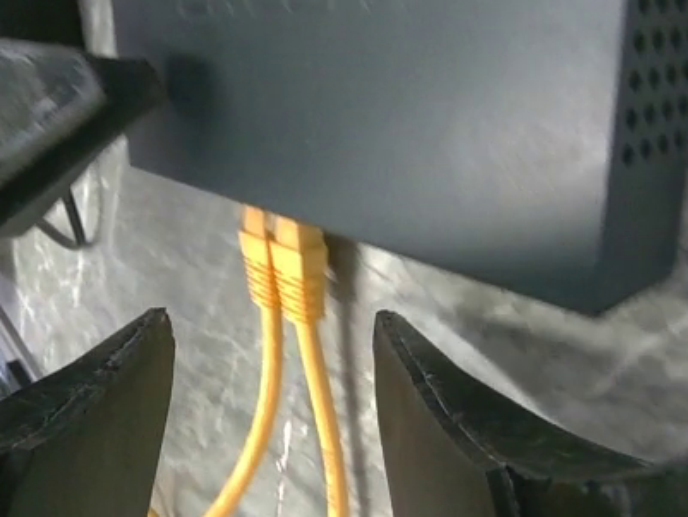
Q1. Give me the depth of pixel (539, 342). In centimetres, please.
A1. 14.0

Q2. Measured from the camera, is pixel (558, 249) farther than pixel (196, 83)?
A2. No.

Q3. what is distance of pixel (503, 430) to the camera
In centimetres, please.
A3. 8.4

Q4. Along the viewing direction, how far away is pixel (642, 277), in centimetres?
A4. 10.7

